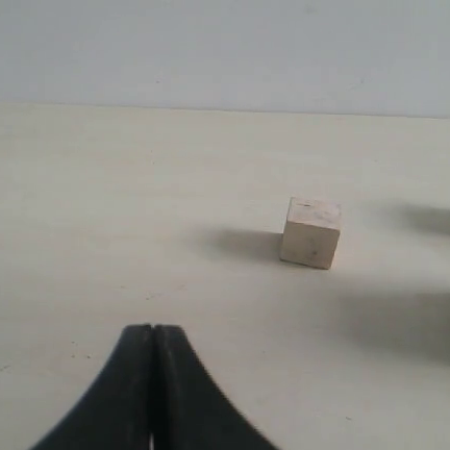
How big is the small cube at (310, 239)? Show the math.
Real size ≈ 5.3 cm
Opposite edges: (305, 265), (318, 201)
Size in the image = sqrt((318 - 305)^2 + (265 - 201)^2) = 65 px
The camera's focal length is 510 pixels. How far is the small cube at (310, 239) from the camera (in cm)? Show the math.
Distance from the camera = focal length * real size / size in the image = 510 * 5.3 / 65 = 41.6 cm
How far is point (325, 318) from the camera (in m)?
0.366
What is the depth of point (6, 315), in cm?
36.3
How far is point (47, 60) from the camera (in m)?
0.644
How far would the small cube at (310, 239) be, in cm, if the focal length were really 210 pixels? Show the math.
Distance from the camera = focal length * real size / size in the image = 210 * 5.3 / 65 = 17.1 cm
